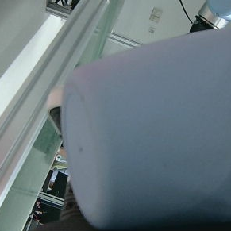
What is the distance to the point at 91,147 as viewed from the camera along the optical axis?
0.238 ft

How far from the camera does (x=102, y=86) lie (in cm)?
7.5

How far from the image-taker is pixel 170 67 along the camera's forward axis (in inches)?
2.95

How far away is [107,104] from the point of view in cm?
7.2

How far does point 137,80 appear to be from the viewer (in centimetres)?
7.4

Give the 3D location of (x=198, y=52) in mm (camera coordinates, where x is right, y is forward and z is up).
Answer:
(18, 76, 13)

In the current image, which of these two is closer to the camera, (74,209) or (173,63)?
(173,63)

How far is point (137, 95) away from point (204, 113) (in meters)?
0.014

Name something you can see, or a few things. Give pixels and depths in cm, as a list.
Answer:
- cup [188,132]: 7.0 cm

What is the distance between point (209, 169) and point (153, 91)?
0.019 metres

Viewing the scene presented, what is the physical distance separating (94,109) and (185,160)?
0.066 ft

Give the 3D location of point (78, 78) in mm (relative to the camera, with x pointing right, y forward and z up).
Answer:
(-8, 79, 8)

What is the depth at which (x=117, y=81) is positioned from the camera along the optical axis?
0.248 ft

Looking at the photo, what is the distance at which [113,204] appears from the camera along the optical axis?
7.1 cm

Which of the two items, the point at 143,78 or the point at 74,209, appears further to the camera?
the point at 74,209

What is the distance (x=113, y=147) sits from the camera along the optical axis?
0.070 meters
